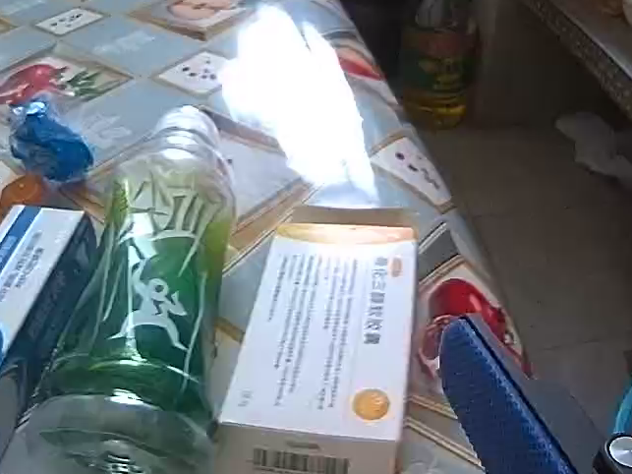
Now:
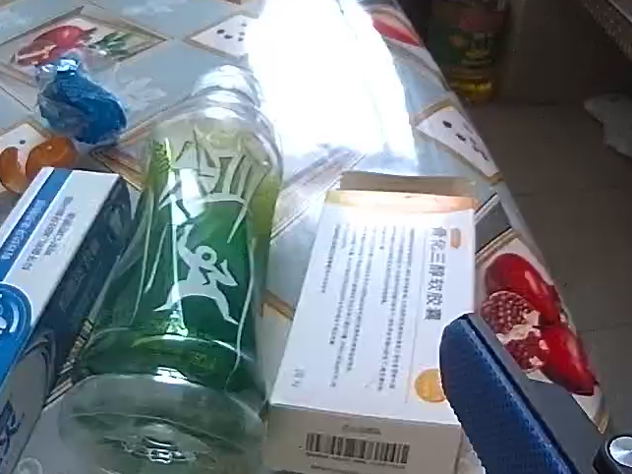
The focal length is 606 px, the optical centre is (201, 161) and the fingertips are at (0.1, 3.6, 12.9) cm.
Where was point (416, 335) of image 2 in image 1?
[355, 358]
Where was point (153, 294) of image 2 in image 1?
[110, 323]
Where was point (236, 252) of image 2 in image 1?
[187, 284]
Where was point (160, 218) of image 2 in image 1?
[118, 254]
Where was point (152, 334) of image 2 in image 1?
[109, 360]
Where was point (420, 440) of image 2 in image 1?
[358, 454]
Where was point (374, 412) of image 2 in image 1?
[316, 429]
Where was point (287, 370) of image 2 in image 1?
[235, 391]
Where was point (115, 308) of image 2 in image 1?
[77, 336]
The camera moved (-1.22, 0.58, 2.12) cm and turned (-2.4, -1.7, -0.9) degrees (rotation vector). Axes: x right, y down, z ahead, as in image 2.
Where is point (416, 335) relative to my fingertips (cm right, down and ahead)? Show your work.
Same point in image 1: (355, 358)
Lens distortion: too large to triangulate
Depth ≈ 20.9 cm
Right of the camera ≈ 8.0 cm
Down from the camera ≈ 6.5 cm
Offset = (right, down, depth) - fingertips = (8.0, 6.5, 20.9) - (0.1, 3.6, 12.9) = (7.9, 2.9, 8.0) cm
Would closing now pinch that exact spot? no
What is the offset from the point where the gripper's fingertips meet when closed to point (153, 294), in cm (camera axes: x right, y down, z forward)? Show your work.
Same point in image 1: (110, 323)
Lens distortion: too large to triangulate
Depth ≈ 20.1 cm
Right of the camera = (x - centre x) · depth / focal length = (153 - 201) · 20.1 / 606 = -1.6 cm
Down from the camera = (y - centre y) · depth / focal length = (294 - 161) · 20.1 / 606 = 4.4 cm
Offset = (right, down, depth) - fingertips = (-1.6, 4.4, 20.1) - (0.1, 3.6, 12.9) = (-1.7, 0.8, 7.2) cm
Would closing now pinch that exact spot? no
